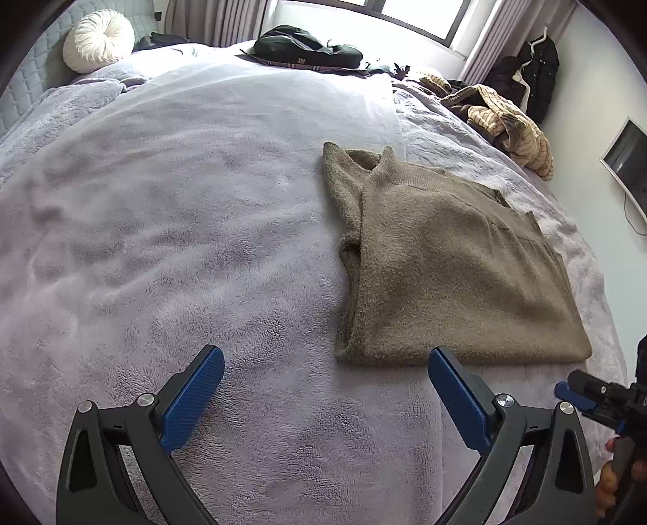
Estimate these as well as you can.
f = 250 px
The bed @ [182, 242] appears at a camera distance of 0.152 meters.
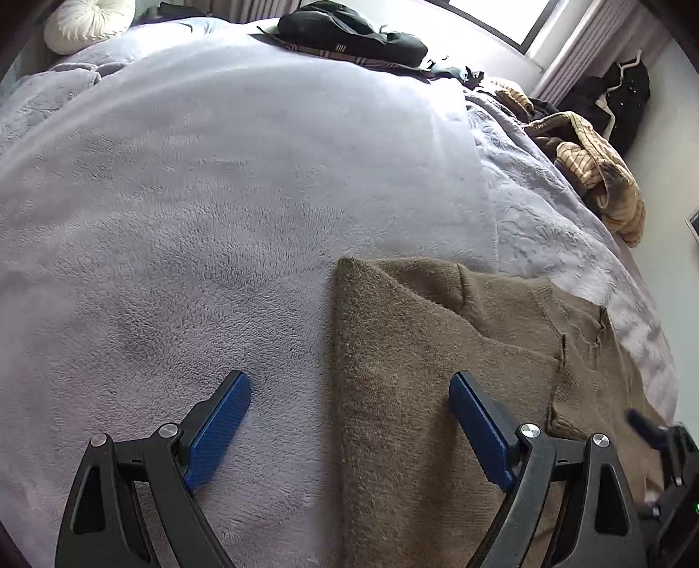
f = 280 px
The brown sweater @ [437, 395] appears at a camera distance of 0.116 meters.
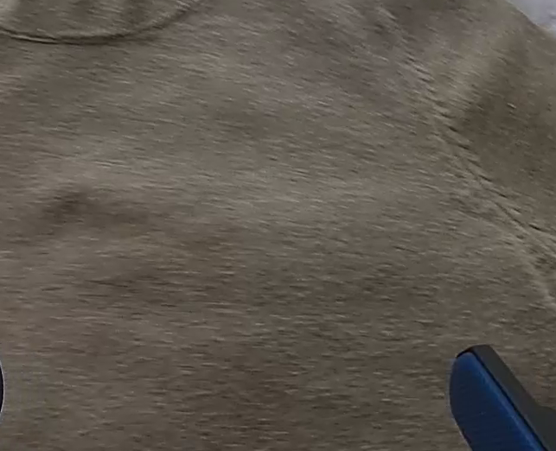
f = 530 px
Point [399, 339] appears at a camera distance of 0.174 meters.
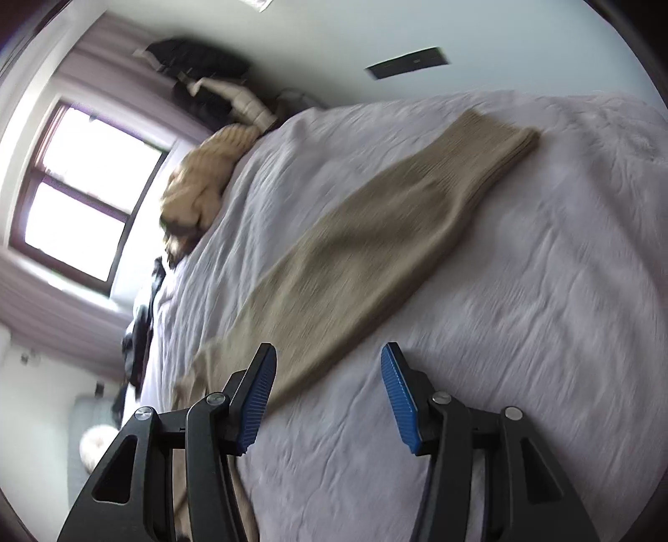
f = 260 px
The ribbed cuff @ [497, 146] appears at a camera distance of 0.115 meters.
